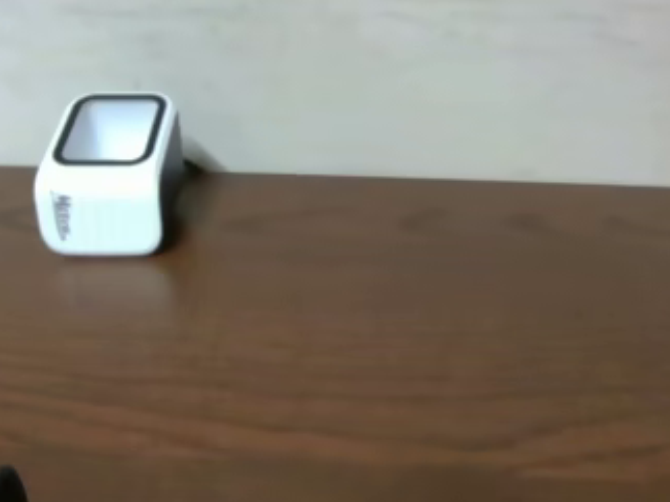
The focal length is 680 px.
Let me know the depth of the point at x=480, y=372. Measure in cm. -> Around 37.1 centimetres.
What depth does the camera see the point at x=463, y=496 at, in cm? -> 29.5 centimetres or so.
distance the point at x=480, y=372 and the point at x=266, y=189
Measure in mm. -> Estimated: 287 millimetres.
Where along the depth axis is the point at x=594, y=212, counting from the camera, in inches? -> It's roughly 21.4 inches from the lens.
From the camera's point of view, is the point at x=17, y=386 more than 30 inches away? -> no
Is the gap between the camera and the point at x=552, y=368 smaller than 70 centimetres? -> yes
